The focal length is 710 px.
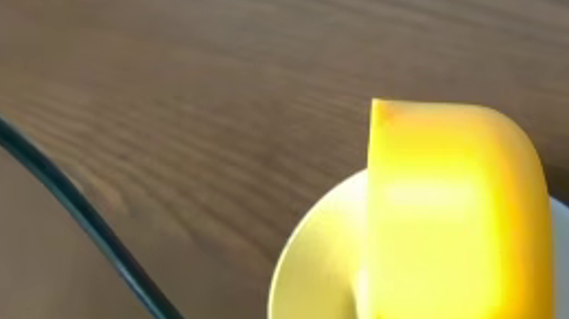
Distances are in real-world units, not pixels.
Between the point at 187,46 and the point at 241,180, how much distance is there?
160 millimetres

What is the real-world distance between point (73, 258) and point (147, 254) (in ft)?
0.240

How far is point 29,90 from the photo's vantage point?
0.692m

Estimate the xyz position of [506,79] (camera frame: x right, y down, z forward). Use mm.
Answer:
(131, -47, 411)

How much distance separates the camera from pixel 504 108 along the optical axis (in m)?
0.402

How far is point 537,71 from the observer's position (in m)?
0.403

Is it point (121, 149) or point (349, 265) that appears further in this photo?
point (121, 149)

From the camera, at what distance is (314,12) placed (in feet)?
1.752

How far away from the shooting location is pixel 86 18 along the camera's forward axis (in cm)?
70.6

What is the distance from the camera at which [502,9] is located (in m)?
0.440

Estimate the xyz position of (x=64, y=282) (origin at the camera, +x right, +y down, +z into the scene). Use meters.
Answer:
(-0.157, 0.090, 0.525)

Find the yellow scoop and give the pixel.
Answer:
(467, 263)

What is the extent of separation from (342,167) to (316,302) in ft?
0.442

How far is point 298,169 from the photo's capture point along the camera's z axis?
1.514 ft

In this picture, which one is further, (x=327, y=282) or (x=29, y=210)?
(x=29, y=210)

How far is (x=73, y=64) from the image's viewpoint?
2.208 ft

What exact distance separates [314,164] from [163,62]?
0.205 m

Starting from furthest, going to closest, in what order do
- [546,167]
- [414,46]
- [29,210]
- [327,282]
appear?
[29,210], [414,46], [546,167], [327,282]
